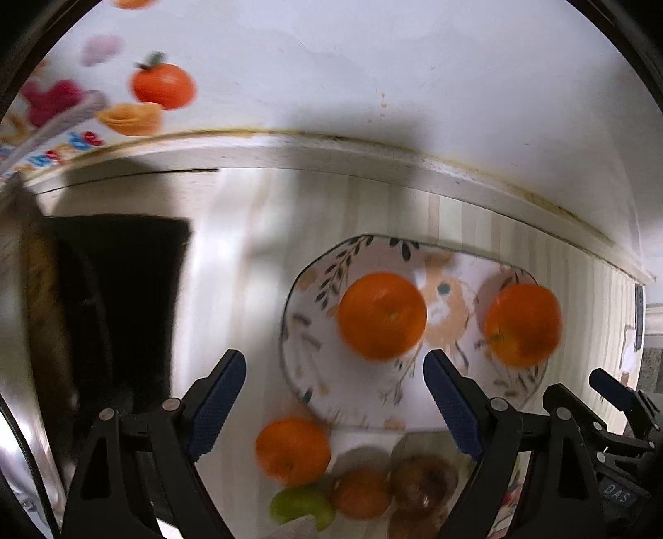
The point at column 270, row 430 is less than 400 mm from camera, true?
Yes.
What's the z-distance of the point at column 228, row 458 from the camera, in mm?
195 mm.
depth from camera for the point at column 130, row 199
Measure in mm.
220 mm.
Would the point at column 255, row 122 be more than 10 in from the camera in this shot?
No.
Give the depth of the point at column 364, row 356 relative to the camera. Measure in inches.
6.9 in.
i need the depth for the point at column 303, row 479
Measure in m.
0.158 m.
